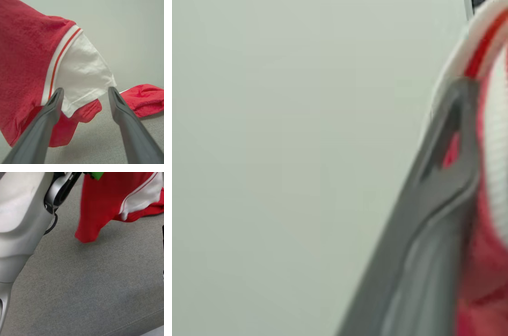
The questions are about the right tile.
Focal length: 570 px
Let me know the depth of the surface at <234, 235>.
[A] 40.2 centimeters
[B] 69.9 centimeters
B
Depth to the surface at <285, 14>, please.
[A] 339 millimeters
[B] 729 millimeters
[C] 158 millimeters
B
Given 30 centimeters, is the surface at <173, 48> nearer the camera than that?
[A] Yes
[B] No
B
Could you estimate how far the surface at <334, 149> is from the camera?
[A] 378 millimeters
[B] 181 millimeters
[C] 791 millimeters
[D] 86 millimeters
C
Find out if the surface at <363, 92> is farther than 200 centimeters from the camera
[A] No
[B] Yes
A
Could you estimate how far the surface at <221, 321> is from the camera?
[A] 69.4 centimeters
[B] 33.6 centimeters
A
